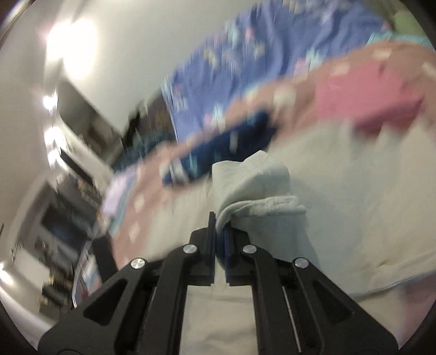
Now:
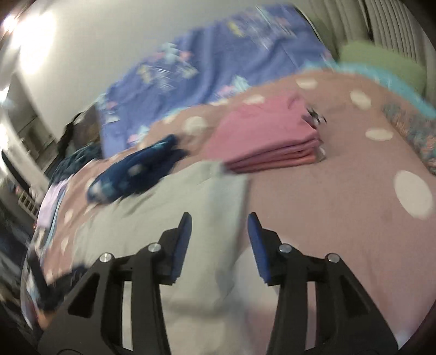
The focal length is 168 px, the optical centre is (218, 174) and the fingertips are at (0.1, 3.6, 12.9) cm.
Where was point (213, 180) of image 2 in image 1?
[348, 143]
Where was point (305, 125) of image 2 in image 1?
[409, 90]
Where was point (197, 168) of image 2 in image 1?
[319, 132]
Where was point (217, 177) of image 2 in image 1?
[351, 140]
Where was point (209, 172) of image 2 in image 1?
[339, 135]
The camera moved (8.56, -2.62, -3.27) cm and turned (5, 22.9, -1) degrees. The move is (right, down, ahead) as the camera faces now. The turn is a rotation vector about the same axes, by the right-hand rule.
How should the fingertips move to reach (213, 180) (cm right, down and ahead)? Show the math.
In image 1: (348, 143)
Lens distortion: too large to triangulate
Depth by eye ≈ 23.2 cm
Right of the camera = (x - centre x) · depth / focal length = (213 - 218) · 23.2 / 168 = -0.7 cm
Down from the camera = (y - centre y) · depth / focal length = (180 - 174) · 23.2 / 168 = 0.8 cm
Offset = (right, down, depth) - fingertips = (-0.7, 0.8, 23.2) - (0.1, 3.6, 12.9) = (-0.8, -2.8, 10.3) cm
Would closing now pinch that exact spot? no
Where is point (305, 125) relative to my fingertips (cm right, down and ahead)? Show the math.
In image 1: (409, 90)
Lens distortion: too large to triangulate
Depth by eye ≈ 23.3 cm
Right of the camera ≈ 14.0 cm
Down from the camera ≈ -7.7 cm
Offset = (right, down, depth) - fingertips = (14.0, -7.7, 23.3) - (0.1, 3.6, 12.9) = (13.9, -11.3, 10.4) cm
Would closing now pinch that exact spot? no
